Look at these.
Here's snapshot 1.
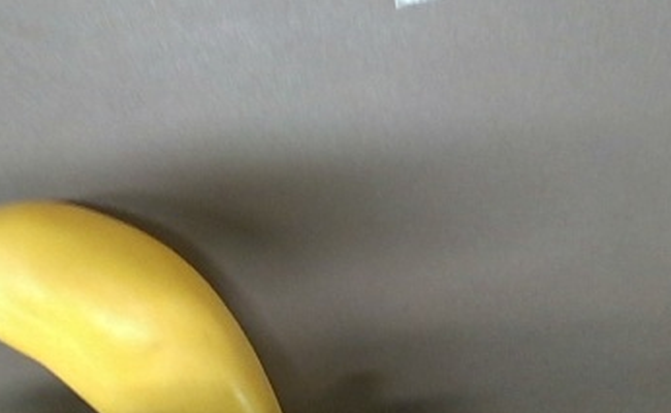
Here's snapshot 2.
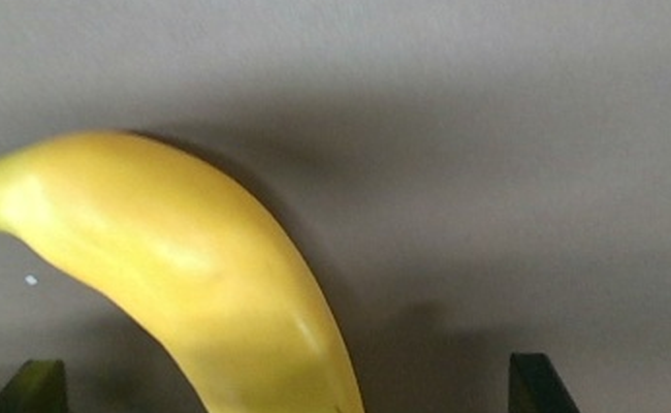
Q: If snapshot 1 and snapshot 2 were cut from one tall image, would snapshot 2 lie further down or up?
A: down
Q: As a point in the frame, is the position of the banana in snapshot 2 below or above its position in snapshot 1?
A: above
